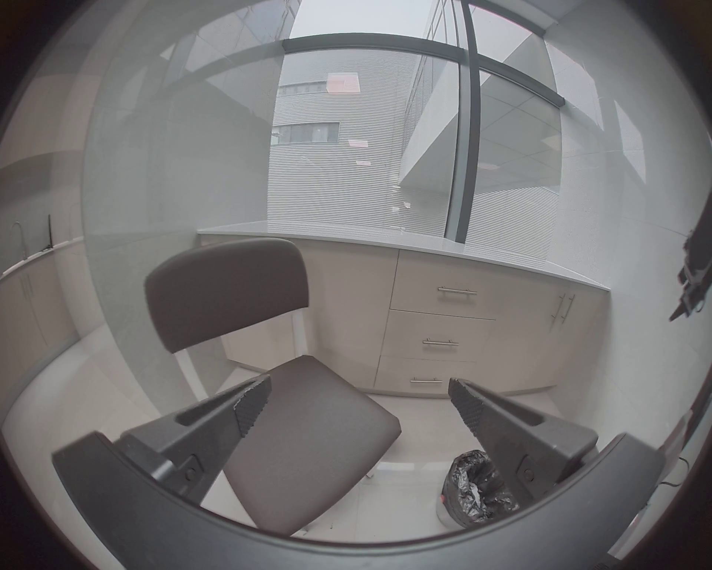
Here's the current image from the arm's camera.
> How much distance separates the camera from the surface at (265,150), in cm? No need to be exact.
94 cm
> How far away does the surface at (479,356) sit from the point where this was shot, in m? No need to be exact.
0.74 m
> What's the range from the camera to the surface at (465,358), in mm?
754 mm
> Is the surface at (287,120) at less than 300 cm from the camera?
yes
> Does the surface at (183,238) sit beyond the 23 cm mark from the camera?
yes
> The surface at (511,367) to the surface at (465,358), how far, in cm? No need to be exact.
30 cm
